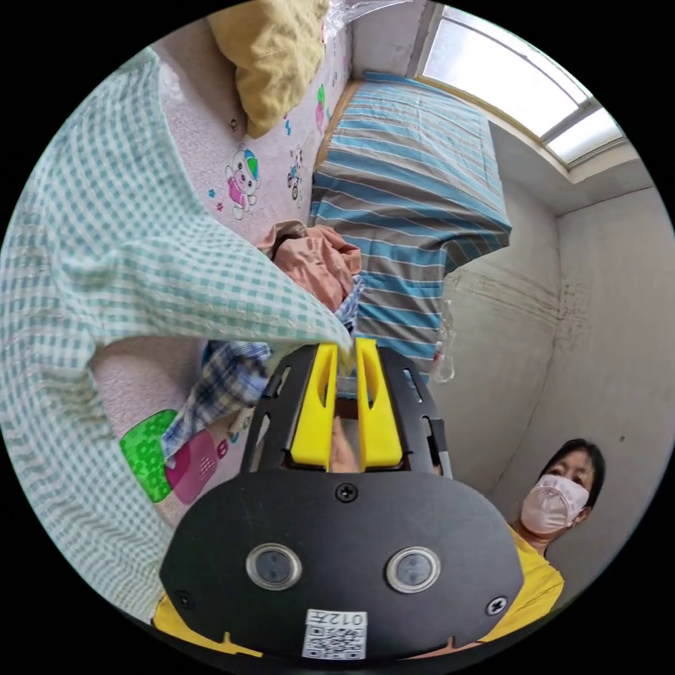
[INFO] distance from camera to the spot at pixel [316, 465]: 6 cm
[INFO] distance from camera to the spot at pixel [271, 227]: 45 cm
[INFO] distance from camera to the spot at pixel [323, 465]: 6 cm
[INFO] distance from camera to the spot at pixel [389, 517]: 4 cm
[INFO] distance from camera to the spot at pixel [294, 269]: 44 cm
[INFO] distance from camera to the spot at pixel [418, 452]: 6 cm
